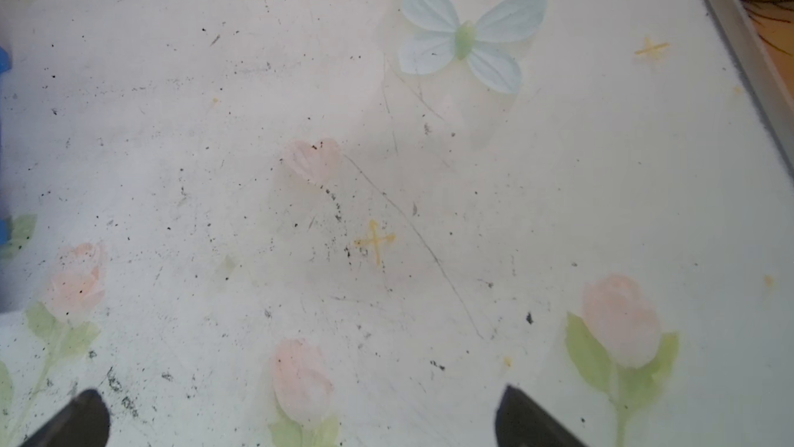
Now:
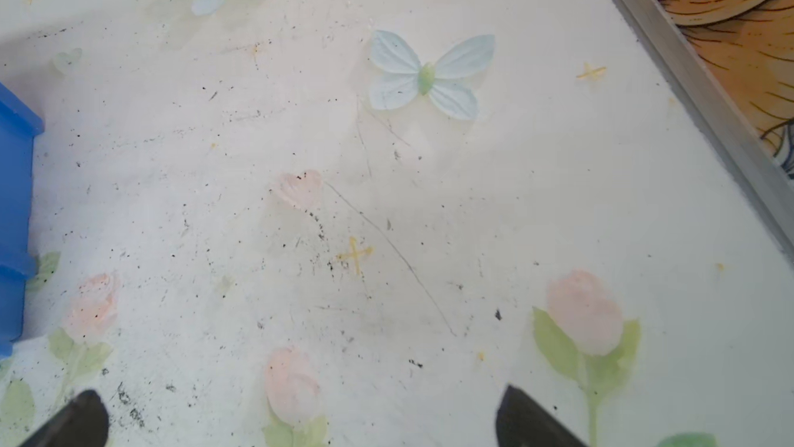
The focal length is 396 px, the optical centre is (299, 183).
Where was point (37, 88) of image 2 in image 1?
[1, 12]
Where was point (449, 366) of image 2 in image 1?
[474, 369]
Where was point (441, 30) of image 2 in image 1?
out of view
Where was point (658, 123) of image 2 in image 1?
[720, 116]
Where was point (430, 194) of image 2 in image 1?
[462, 178]
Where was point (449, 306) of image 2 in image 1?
[477, 305]
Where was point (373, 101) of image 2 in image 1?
[402, 63]
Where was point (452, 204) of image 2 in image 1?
[487, 190]
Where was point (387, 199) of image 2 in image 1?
[414, 180]
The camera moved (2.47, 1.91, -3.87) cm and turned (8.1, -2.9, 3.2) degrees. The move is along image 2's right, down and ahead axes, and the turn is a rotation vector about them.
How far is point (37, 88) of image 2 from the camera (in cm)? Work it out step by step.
Match in image 1: (1, 12)
Lens distortion: small, but non-square pixels can throw off triangulation
Depth by eye ~ 41.1 cm
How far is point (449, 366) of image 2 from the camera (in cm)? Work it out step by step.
Match in image 1: (474, 369)
Lens distortion: small, but non-square pixels can throw off triangulation
Depth by eye ~ 24.4 cm
